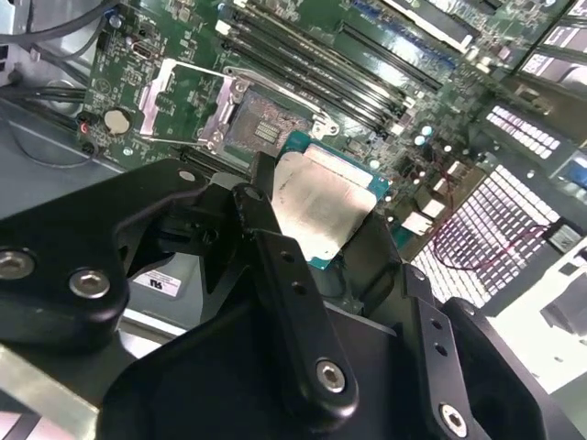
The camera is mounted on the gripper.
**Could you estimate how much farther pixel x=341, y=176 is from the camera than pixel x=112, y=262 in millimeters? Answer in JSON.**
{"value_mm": 75}

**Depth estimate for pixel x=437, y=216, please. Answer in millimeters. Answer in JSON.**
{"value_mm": 313}

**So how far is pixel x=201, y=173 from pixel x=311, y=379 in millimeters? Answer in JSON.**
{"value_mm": 73}

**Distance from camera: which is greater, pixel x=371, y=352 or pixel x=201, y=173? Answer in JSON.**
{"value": "pixel x=201, y=173"}

